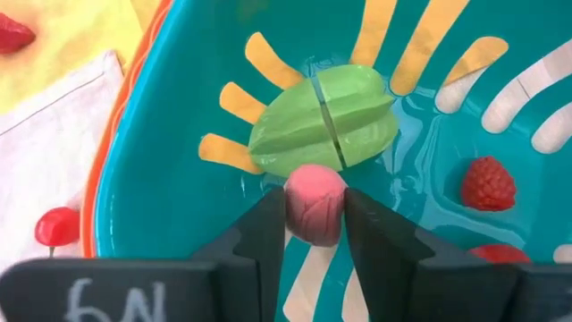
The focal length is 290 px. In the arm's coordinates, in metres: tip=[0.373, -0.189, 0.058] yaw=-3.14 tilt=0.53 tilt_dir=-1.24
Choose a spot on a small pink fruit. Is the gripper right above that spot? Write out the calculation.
Small pink fruit: at (315, 202)
Spot straight below the gripper: (312, 210)
Error right in the picture ≈ 0.002 m
Error up in the picture ≈ 0.003 m
Picture right, in the arm's axes = (cos(yaw), sin(yaw)) = (cos(-3.14), sin(-3.14)) = (-1.000, -0.002)
Picture up, in the arm's axes = (-sin(yaw), cos(yaw)) = (0.002, -1.000)
Move = error right × picture right + error up × picture up = 0.002 × (-1.000, -0.002) + 0.003 × (0.002, -1.000) = (-0.002, -0.003) m
Goal = tip + move = (0.373, -0.189) + (-0.002, -0.003) = (0.371, -0.192) m
Length of the move = √((-0.002)² + (-0.003)²) = 0.004 m
Lined up (within 0.02 m)? 0.004 < 0.02, so yes
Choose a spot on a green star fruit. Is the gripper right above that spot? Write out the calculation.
Green star fruit: at (324, 132)
Spot straight below the gripper: (312, 210)
Error right in the picture ≈ 0.004 m
Error up in the picture ≈ 0.036 m
Picture right, in the arm's axes = (cos(yaw), sin(yaw)) = (cos(-3.14), sin(-3.14)) = (-1.000, -0.002)
Picture up, in the arm's axes = (-sin(yaw), cos(yaw)) = (0.002, -1.000)
Move = error right × picture right + error up × picture up = 0.004 × (-1.000, -0.002) + 0.036 × (0.002, -1.000) = (-0.004, -0.036) m
Goal = tip + move = (0.373, -0.189) + (-0.004, -0.036) = (0.369, -0.225) m
Length of the move = √((-0.004)² + (-0.036)²) = 0.036 m
Lined up (within 0.02 m)? 0.036 ≥ 0.02, so no
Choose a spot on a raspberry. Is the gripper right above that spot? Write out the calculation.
Raspberry: at (488, 183)
Spot straight below the gripper: (312, 210)
Error right in the picture ≈ 0.085 m
Error up in the picture ≈ 0.013 m
Picture right, in the arm's axes = (cos(yaw), sin(yaw)) = (cos(-3.14), sin(-3.14)) = (-1.000, -0.002)
Picture up, in the arm's axes = (-sin(yaw), cos(yaw)) = (0.002, -1.000)
Move = error right × picture right + error up × picture up = 0.085 × (-1.000, -0.002) + 0.013 × (0.002, -1.000) = (-0.085, -0.013) m
Goal = tip + move = (0.373, -0.189) + (-0.085, -0.013) = (0.288, -0.202) m
Length of the move = √((-0.085)² + (-0.013)²) = 0.086 m
Lined up (within 0.02 m)? 0.086 ≥ 0.02, so no
